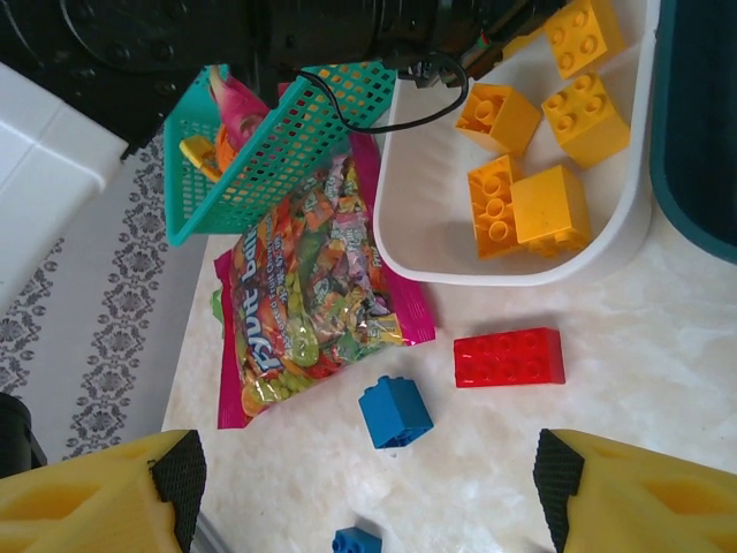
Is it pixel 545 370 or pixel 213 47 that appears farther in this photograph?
pixel 545 370

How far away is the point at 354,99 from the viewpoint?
389mm

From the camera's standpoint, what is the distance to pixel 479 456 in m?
0.290

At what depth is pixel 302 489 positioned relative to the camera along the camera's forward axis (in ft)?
1.340

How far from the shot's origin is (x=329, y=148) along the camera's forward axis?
422mm

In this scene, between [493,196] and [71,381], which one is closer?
[493,196]

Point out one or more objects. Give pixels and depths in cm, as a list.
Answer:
- blue brick (396, 411): 30.6 cm
- flat red brick (508, 356): 26.9 cm
- colourful candy bag (306, 300): 37.9 cm

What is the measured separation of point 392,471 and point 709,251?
25.5cm

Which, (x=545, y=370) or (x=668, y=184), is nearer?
(x=668, y=184)

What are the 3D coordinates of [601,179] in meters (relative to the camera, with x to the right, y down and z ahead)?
(0.138, -0.060, 0.266)

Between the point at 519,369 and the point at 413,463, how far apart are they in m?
0.116

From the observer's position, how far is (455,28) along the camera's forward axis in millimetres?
212

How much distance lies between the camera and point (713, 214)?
0.213 meters

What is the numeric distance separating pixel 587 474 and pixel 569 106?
22.8 cm

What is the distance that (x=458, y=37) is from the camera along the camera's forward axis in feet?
0.716

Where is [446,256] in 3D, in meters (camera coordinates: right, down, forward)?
(0.057, -0.018, 0.332)

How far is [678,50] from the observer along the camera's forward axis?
0.198m

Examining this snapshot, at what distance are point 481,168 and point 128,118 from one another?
0.218 metres
